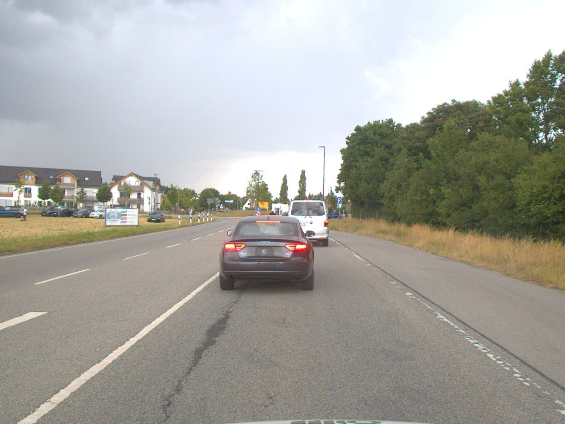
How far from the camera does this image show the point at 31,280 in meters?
12.6

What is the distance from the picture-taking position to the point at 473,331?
732 cm

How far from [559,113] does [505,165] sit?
46.1 feet

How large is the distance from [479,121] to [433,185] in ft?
70.4

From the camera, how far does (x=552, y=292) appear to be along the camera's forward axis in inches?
470

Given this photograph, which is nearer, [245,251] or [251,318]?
[251,318]

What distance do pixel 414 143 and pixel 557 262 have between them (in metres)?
43.3

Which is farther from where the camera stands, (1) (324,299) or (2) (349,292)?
(2) (349,292)

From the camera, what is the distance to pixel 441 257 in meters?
21.7

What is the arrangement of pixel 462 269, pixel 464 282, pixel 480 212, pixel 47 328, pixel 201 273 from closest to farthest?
pixel 47 328 → pixel 464 282 → pixel 201 273 → pixel 462 269 → pixel 480 212

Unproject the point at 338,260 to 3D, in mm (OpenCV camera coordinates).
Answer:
(1773, 1450, 17829)

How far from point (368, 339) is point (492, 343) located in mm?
1464

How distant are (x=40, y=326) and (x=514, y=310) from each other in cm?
720

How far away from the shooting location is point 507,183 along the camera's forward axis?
28.3m

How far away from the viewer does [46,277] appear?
1319 centimetres

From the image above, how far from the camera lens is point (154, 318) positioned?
821 centimetres

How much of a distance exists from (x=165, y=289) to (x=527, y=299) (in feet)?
22.8

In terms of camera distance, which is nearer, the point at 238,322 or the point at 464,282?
the point at 238,322

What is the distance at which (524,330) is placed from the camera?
7.45 meters

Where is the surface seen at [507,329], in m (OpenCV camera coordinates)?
(2.99, 1.50, 7.49)

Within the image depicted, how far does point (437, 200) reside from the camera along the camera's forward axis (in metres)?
37.7

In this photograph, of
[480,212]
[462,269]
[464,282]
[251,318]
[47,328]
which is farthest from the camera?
[480,212]

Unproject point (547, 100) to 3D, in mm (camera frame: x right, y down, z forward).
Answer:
(18852, -7587, 39798)
